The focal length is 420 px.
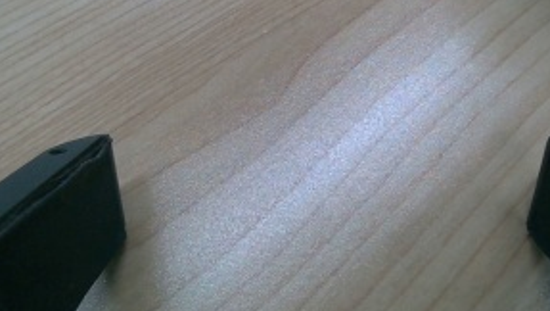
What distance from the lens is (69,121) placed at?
111mm

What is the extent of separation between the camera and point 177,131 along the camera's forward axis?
0.357ft

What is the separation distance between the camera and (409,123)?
0.11m

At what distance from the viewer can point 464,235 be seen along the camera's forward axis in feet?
0.31

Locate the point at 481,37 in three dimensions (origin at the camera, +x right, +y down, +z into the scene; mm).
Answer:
(59, -34, 116)

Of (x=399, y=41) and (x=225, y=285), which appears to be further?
(x=399, y=41)

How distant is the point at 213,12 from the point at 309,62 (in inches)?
1.29

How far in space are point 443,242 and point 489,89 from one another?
4.5 centimetres

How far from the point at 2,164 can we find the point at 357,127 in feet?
0.29

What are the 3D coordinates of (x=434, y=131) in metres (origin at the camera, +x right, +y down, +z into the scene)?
(0.041, -0.006, 0.106)

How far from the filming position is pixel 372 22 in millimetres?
119

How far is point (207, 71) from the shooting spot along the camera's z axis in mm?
115

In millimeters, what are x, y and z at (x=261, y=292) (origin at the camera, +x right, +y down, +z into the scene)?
(-3, 30, 93)

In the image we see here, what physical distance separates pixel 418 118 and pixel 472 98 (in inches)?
0.64

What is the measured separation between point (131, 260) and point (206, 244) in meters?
0.02

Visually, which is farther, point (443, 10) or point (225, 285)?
point (443, 10)

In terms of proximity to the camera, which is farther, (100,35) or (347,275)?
(100,35)

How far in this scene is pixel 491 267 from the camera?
92 mm

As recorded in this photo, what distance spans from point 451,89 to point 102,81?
0.10 m

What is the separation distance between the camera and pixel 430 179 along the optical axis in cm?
10.1

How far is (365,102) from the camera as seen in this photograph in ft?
0.36
